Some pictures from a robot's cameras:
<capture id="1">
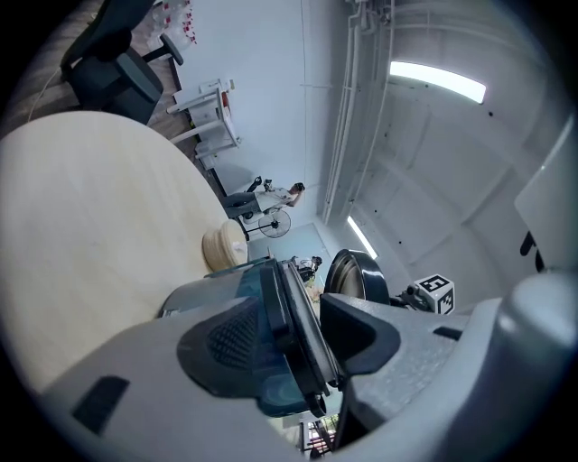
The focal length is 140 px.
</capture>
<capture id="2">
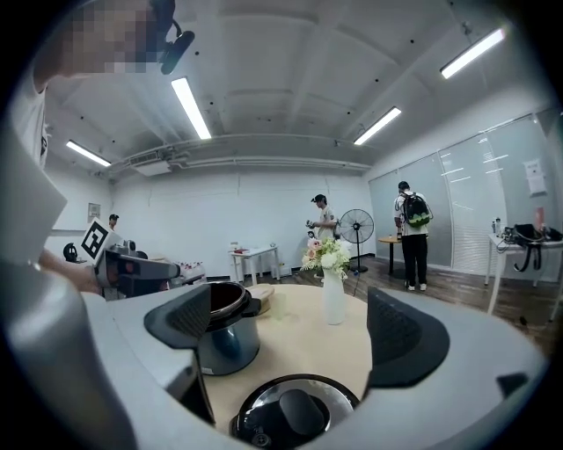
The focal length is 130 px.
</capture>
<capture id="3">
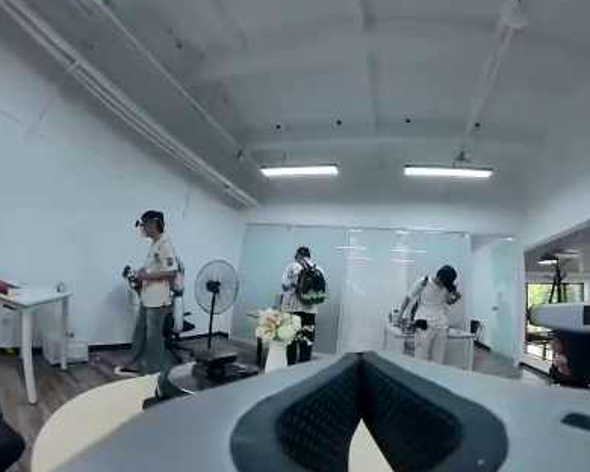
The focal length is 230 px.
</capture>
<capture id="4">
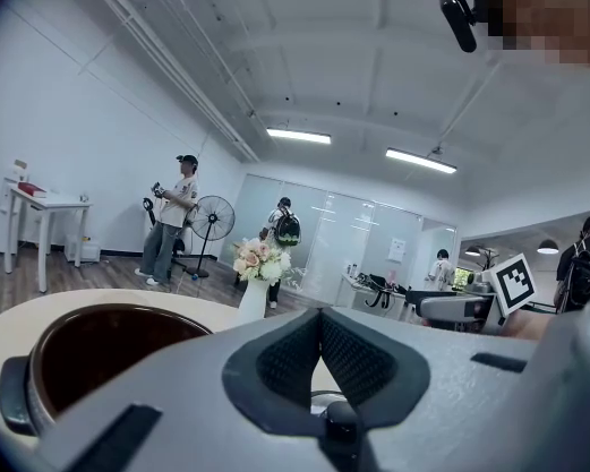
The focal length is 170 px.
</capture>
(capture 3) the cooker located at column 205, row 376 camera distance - 0.43 m.
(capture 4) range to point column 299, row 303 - 3.14 m.
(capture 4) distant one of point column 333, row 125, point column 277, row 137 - Point column 277, row 137.
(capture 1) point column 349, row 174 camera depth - 3.49 m.
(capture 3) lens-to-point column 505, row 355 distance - 2.76 m.
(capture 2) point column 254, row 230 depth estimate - 3.27 m.
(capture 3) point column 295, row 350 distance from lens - 2.81 m.
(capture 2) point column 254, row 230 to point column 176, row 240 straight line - 2.11 m.
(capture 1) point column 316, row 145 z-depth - 2.93 m.
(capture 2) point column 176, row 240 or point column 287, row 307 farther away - Point column 176, row 240.
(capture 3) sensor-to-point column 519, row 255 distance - 2.84 m.
